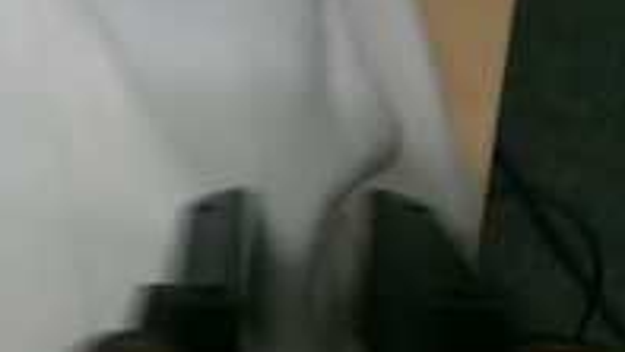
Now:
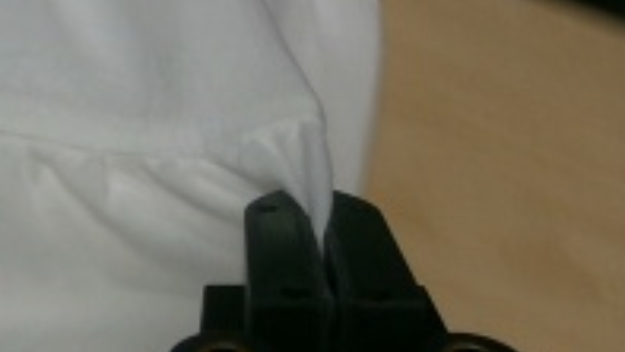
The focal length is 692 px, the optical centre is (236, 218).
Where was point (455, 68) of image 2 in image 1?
out of view
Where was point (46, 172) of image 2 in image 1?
out of view
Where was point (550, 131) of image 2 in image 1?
out of view
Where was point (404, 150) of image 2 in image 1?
out of view
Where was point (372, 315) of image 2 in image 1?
on the gripper
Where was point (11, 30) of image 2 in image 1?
out of view
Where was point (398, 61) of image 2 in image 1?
out of view
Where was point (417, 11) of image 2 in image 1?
out of view
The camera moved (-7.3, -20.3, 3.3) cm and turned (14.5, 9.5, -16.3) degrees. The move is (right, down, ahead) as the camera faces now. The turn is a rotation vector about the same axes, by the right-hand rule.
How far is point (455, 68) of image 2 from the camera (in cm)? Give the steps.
Match in image 1: out of view, so can't triangulate
Depth ≈ 34.5 cm
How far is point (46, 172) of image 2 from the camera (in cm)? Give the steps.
Match in image 1: out of view, so can't triangulate
Depth ≈ 25.1 cm
